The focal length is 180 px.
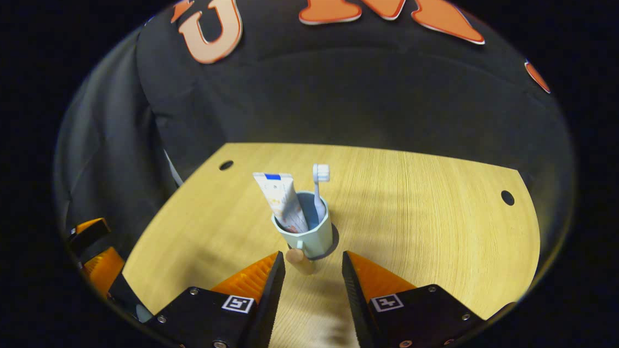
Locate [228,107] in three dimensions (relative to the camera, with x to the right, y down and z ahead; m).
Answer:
(-0.259, -0.247, 0.488)

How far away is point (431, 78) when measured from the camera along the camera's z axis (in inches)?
8.73

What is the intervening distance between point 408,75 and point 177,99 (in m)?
0.739

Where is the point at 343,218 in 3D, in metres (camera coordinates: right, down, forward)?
(0.067, 0.099, 0.332)

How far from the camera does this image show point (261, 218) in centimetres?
36.9

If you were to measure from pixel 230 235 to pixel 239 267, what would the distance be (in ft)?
0.292

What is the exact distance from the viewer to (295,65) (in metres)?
0.310

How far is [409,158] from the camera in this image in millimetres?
415

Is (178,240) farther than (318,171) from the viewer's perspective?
Yes

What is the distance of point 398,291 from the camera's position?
0.071 metres

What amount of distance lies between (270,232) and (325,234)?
14.5 cm

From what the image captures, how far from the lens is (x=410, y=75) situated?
0.240m

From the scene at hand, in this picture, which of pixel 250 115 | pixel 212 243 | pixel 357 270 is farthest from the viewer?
pixel 250 115

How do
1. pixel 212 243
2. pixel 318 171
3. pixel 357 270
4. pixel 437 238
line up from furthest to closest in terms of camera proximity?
1. pixel 212 243
2. pixel 437 238
3. pixel 318 171
4. pixel 357 270

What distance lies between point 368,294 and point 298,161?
441 mm

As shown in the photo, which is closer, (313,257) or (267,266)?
(267,266)

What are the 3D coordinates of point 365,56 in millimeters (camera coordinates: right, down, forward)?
(102, -249, 245)

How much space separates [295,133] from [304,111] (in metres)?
0.098

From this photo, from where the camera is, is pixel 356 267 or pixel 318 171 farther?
pixel 318 171

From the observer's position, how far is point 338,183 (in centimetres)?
40.6

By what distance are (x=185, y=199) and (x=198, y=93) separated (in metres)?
0.414

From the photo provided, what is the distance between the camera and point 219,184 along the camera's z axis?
0.495 metres

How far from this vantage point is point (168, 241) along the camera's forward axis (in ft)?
1.163
